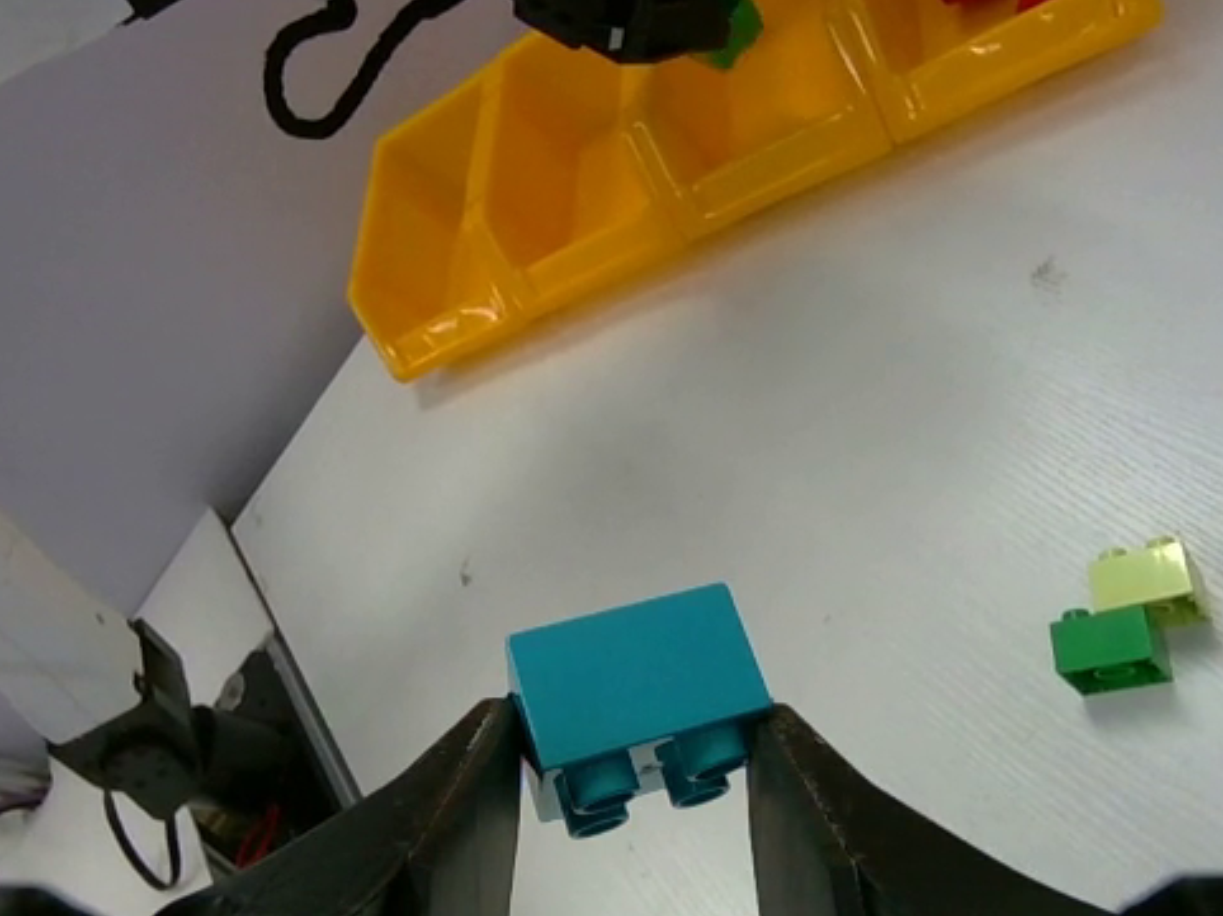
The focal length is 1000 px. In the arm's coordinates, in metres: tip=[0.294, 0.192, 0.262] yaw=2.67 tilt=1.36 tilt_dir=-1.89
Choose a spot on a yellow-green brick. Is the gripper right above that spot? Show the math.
Yellow-green brick: pixel (1158, 579)
Where the gripper would land: (633, 721)
Gap right in the image ≈ 0.048 m
Gap up in the image ≈ 0.101 m
Image right, in the arm's axes = (cos(yaw), sin(yaw)) = (cos(2.67), sin(2.67)) = (-0.891, 0.454)
Image up, in the arm's axes = (-sin(yaw), cos(yaw)) = (-0.454, -0.891)
Move = gap right * image right + gap up * image up = 0.048 * (-0.891, 0.454) + 0.101 * (-0.454, -0.891) = (-0.089, -0.068) m
Goal = tip + move = (0.294, 0.192) + (-0.089, -0.068) = (0.205, 0.124) m
Distance to move = sqrt((-0.089)^2 + (-0.068)^2) = 0.112 m
Lined up (within 0.02 m)? 0.112 >= 0.02, so no
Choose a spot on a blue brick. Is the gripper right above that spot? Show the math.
Blue brick: pixel (650, 688)
Where the gripper would land: (633, 721)
Gap right in the image ≈ 0.012 m
Gap up in the image ≈ -0.002 m
Image right, in the arm's axes = (cos(yaw), sin(yaw)) = (cos(2.67), sin(2.67)) = (-0.891, 0.454)
Image up, in the arm's axes = (-sin(yaw), cos(yaw)) = (-0.454, -0.891)
Move = gap right * image right + gap up * image up = 0.012 * (-0.891, 0.454) + (-0.002) * (-0.454, -0.891) = (-0.010, 0.007) m
Goal = tip + move = (0.294, 0.192) + (-0.010, 0.007) = (0.284, 0.199) m
Distance to move = sqrt((-0.010)^2 + 0.007^2) = 0.012 m
Lined up (within 0.02 m)? 0.012 < 0.02, so yes
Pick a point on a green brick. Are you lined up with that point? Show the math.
Green brick: pixel (1107, 650)
Where the gripper would land: (633, 721)
Gap right in the image ≈ 0.028 m
Gap up in the image ≈ 0.080 m
Image right, in the arm's axes = (cos(yaw), sin(yaw)) = (cos(2.67), sin(2.67)) = (-0.891, 0.454)
Image up, in the arm's axes = (-sin(yaw), cos(yaw)) = (-0.454, -0.891)
Move = gap right * image right + gap up * image up = 0.028 * (-0.891, 0.454) + 0.080 * (-0.454, -0.891) = (-0.061, -0.059) m
Goal = tip + move = (0.294, 0.192) + (-0.061, -0.059) = (0.233, 0.133) m
Distance to move = sqrt((-0.061)^2 + (-0.059)^2) = 0.085 m
Lined up (within 0.02 m)? 0.085 >= 0.02, so no
